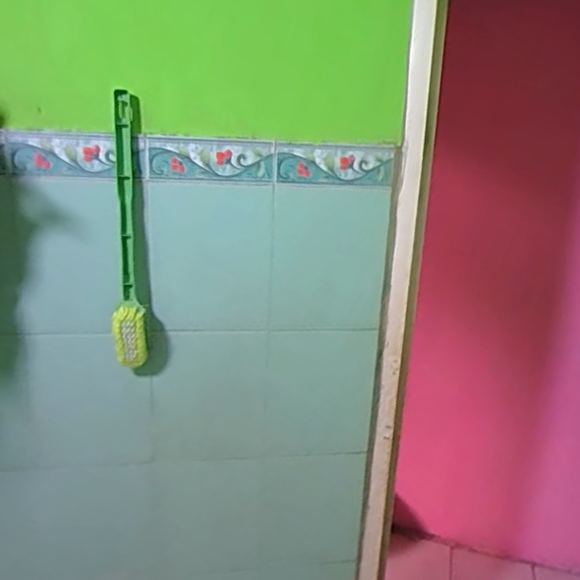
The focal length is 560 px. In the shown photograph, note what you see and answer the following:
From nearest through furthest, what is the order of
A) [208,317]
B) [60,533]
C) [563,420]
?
1. [208,317]
2. [60,533]
3. [563,420]

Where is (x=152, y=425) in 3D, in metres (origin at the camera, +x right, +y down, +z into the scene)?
(-0.275, 0.271, 1.123)

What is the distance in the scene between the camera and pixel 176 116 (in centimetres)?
100.2

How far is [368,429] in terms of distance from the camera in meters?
1.118

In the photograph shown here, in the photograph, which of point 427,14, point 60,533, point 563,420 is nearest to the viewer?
point 427,14

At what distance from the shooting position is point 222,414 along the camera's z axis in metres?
1.118

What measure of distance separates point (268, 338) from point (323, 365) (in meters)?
0.118

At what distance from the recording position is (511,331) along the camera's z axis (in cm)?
240.2

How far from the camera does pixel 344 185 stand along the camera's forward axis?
96.3 centimetres

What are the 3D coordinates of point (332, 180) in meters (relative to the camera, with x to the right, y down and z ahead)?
(0.073, -0.187, 0.957)

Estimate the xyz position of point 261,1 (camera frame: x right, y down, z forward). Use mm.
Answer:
(-54, -552, 1072)

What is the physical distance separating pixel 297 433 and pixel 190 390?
23.1cm

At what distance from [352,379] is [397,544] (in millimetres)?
1783

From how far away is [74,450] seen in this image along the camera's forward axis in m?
1.133

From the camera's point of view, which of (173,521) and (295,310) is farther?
(173,521)

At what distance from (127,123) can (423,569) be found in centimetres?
217.2

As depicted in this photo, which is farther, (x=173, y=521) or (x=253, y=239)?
(x=173, y=521)

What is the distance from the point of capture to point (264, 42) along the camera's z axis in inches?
43.92

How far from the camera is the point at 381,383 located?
1091mm

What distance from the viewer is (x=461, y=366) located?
2.490 metres

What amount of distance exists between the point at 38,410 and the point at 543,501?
215.6 centimetres

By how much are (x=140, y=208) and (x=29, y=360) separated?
14.87 inches

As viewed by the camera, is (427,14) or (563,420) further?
(563,420)
